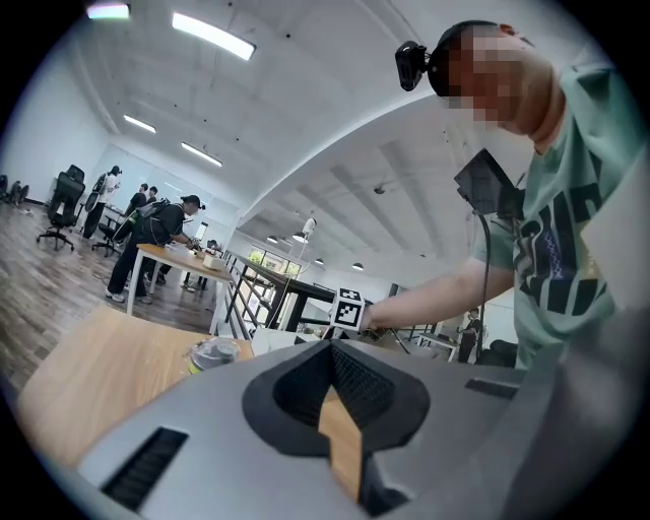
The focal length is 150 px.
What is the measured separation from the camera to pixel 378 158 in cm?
257.2

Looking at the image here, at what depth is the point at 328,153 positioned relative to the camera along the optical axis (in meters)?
1.230

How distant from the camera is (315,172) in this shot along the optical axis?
154.4 centimetres

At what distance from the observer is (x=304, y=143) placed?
275.7 cm

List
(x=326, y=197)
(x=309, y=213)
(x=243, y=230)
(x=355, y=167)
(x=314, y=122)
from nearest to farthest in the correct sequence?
(x=314, y=122)
(x=355, y=167)
(x=326, y=197)
(x=309, y=213)
(x=243, y=230)

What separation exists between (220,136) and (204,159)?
1.049 m

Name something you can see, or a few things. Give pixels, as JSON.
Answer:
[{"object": "small clear jar", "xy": [211, 351]}]

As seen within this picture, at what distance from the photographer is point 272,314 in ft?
2.931

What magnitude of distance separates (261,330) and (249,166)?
5.132 meters

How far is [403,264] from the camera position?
6344 mm

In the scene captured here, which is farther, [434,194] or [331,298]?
[434,194]

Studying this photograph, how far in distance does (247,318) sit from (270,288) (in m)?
2.050

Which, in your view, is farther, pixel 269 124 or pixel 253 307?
pixel 253 307

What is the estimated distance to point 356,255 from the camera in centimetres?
815.1

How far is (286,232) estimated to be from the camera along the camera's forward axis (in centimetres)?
796.7

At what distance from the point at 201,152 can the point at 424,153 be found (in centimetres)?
469.9

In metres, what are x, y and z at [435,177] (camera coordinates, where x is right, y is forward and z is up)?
(2.046, 2.345, 1.630)

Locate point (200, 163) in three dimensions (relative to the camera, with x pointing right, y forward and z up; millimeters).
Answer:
(-3827, 3366, 3023)
